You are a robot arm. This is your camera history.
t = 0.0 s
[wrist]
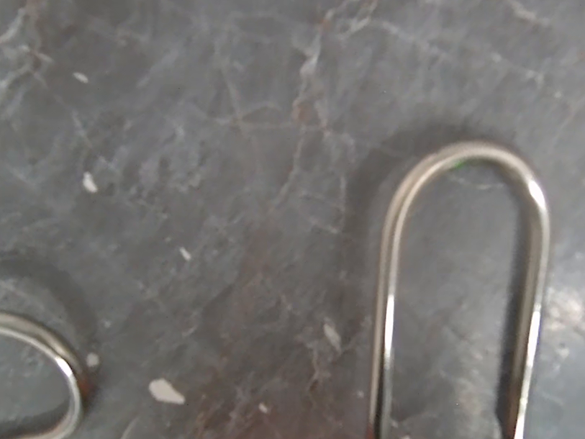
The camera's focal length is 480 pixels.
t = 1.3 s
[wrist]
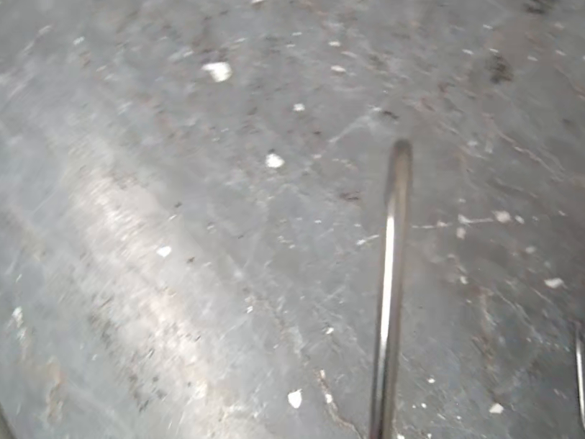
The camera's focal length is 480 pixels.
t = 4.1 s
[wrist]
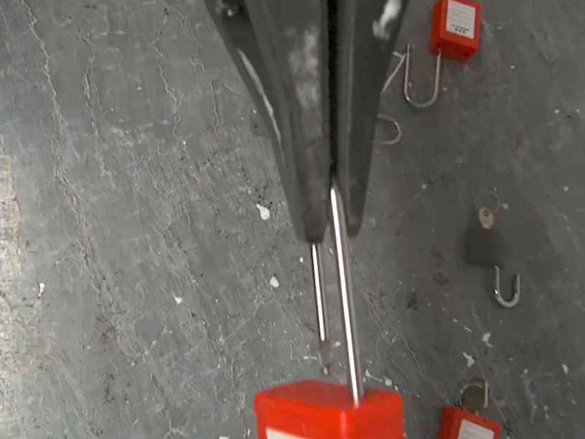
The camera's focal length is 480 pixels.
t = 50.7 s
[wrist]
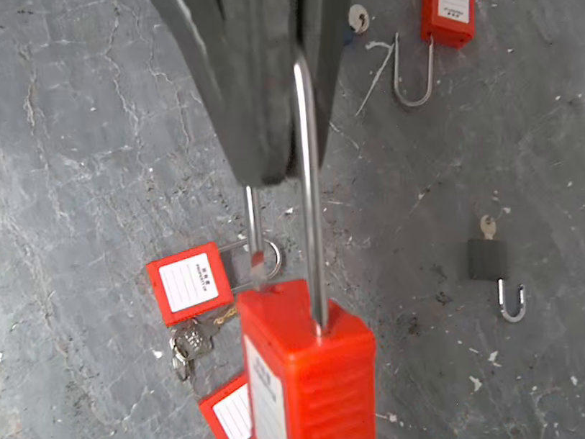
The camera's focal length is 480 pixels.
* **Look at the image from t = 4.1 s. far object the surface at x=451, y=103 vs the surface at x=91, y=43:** surface at x=451, y=103
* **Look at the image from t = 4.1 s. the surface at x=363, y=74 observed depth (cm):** 11.2
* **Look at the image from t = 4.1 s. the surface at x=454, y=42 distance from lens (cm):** 44.3
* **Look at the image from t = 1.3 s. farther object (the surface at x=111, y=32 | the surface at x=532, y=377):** surface at x=111, y=32
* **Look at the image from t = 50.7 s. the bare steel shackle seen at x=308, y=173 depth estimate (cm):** 9.2
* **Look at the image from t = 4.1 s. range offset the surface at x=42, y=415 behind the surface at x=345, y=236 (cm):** 18.6
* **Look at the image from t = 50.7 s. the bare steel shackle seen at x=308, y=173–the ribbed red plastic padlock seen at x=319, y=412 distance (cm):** 4.6
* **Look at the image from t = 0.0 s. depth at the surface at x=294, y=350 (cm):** 8.7
